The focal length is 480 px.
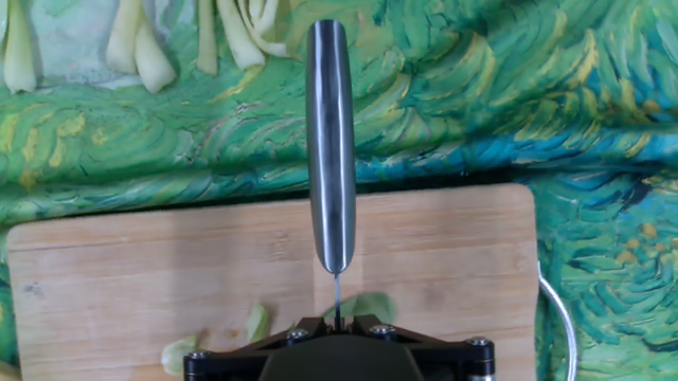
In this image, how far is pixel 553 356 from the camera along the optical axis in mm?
332

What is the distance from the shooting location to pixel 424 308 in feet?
1.022

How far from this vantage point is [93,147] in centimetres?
31.7

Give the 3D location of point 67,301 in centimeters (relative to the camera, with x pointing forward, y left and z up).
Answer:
(30.3, 17.4, -6.6)

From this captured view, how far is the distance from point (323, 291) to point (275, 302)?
1.23 inches

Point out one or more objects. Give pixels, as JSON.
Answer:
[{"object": "white cable", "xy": [570, 334]}]

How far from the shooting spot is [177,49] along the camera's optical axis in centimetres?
31.8

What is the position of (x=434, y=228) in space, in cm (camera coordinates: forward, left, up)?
(31.0, -6.0, -2.0)

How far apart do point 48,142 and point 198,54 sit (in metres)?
0.114

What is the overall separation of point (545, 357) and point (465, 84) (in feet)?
0.642

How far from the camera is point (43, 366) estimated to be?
305mm

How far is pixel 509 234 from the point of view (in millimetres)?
313

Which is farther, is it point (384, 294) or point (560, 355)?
point (560, 355)

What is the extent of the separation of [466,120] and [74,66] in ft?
0.856

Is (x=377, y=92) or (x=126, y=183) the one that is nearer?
(x=126, y=183)

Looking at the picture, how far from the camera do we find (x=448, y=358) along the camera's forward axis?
0.131m

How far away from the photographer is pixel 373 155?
302 millimetres
